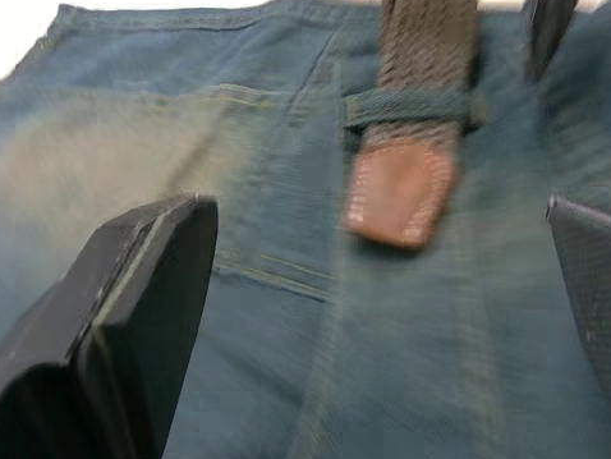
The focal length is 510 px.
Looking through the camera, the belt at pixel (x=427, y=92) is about 17.9cm away.
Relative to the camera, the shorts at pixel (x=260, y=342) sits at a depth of 15.6cm.
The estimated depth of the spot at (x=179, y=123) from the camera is 24.8cm.
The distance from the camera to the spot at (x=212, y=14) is 30.9cm.
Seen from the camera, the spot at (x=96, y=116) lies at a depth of 27.8cm.
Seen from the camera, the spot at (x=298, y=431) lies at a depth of 13.5cm.
